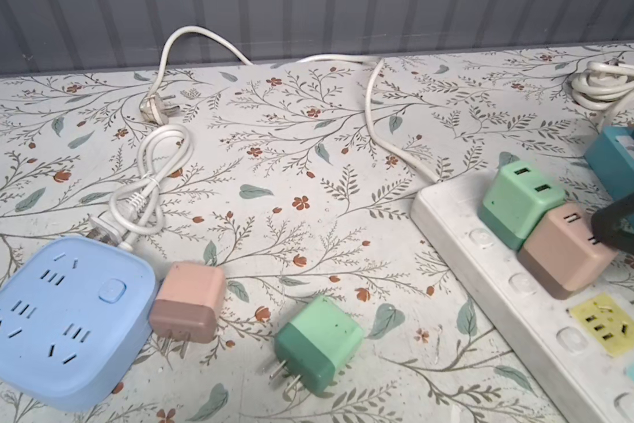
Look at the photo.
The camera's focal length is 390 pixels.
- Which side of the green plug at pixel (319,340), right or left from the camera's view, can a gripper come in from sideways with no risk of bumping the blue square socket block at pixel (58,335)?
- right
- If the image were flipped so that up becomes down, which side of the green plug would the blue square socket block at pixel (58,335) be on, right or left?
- left
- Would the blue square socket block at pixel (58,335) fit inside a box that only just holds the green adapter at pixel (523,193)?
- no
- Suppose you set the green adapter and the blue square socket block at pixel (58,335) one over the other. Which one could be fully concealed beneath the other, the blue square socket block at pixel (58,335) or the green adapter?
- the green adapter
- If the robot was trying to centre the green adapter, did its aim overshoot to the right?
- no
